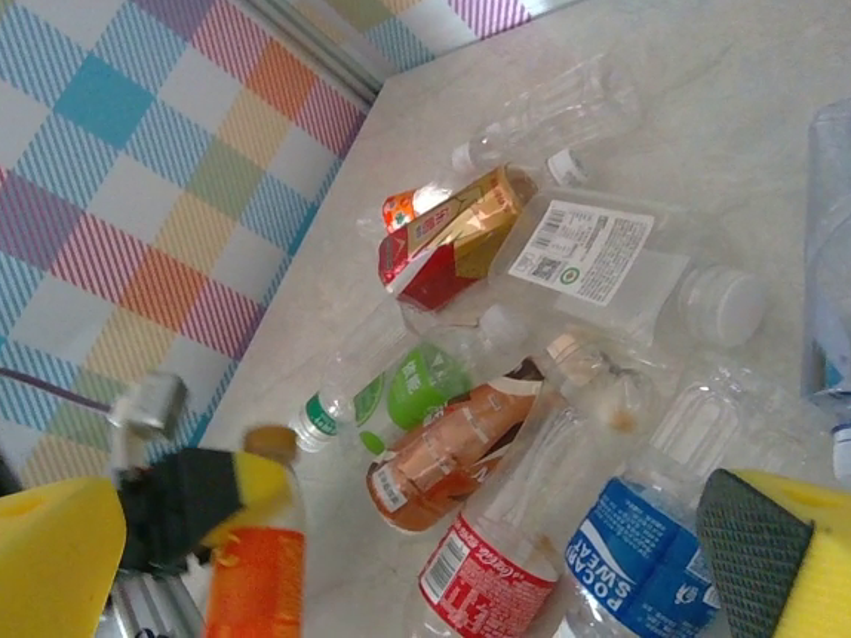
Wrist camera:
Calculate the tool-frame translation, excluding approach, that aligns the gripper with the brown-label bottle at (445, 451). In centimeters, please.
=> Aligning the claw with the brown-label bottle at (445, 451) in the end effector's frame takes 2.5 cm to the right and 17.5 cm down.
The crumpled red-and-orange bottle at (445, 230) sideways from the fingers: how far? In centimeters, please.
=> Should be 3.1 cm to the right.
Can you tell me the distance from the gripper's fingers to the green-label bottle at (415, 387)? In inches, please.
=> About 12.3 in from the green-label bottle at (415, 387).
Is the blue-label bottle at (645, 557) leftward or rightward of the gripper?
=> Right.
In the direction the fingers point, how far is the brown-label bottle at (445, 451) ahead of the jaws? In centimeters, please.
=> Looks like 20.4 cm.
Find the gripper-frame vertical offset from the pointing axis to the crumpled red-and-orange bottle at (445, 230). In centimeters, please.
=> It's 9.1 cm down in the gripper's frame.
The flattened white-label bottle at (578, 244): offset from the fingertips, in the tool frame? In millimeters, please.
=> It's 108 mm to the right, 66 mm down and 270 mm forward in the gripper's frame.
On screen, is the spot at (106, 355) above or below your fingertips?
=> In the 2D image, the spot at (106, 355) is above the fingertips.
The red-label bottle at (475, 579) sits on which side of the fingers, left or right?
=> Pretty sure it's right.
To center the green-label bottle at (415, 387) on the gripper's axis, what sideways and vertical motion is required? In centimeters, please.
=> The sideways and vertical offset from the gripper's axis to the green-label bottle at (415, 387) is 0.8 cm to the right and 17.0 cm down.
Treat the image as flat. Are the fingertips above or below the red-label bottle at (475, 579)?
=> The fingertips appear above the red-label bottle at (475, 579) in the image.
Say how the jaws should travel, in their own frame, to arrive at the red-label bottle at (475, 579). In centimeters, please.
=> The TCP reaches the red-label bottle at (475, 579) after a tool-frame translation of 3.5 cm to the right, 19.1 cm down and 12.9 cm forward.
